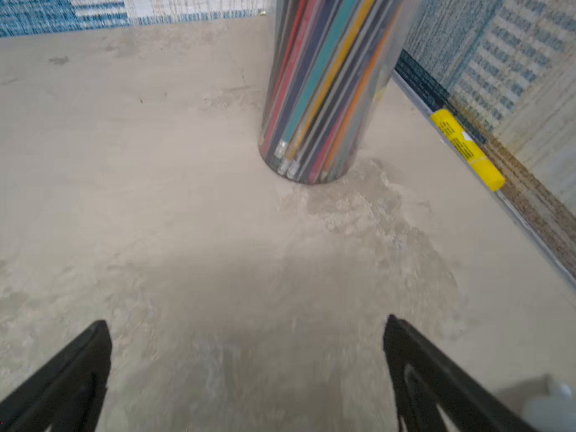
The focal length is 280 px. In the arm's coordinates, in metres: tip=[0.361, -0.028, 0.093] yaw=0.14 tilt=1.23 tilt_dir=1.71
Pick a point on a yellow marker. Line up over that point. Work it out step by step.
Yellow marker: pixel (468, 148)
Spot straight below the gripper: (252, 388)
Gap right in the picture ≈ 0.207 m
Gap up in the picture ≈ 0.179 m
Picture right, in the arm's axes = (cos(yaw), sin(yaw)) = (cos(0.14), sin(0.14)) = (0.990, 0.140)
Picture up, in the arm's axes = (-sin(yaw), cos(yaw)) = (-0.140, 0.990)
Move = gap right * picture right + gap up * picture up = 0.207 * (0.990, 0.140) + 0.179 * (-0.140, 0.990) = (0.180, 0.206) m
New position = tip + move = (0.361, -0.028) + (0.180, 0.206) = (0.541, 0.178) m
Distance to move = sqrt(0.180^2 + 0.206^2) = 0.274 m
Already lined up (within 0.02 m)? 0.274 >= 0.02, so no
